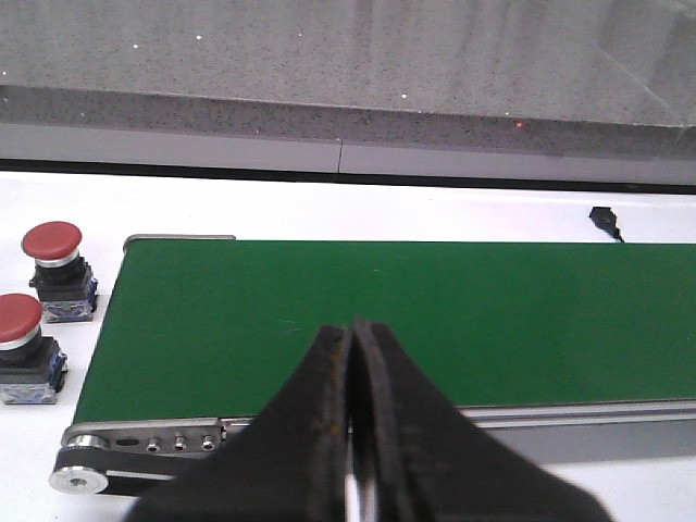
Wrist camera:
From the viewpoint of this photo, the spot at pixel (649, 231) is 59.3 cm away.
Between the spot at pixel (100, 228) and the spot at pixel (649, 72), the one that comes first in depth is the spot at pixel (100, 228).
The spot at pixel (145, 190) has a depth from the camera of 55.1 cm.
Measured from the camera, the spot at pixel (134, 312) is 34.1 cm away.
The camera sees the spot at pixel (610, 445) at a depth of 38.1 cm.
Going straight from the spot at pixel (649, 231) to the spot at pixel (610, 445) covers 30.0 cm.
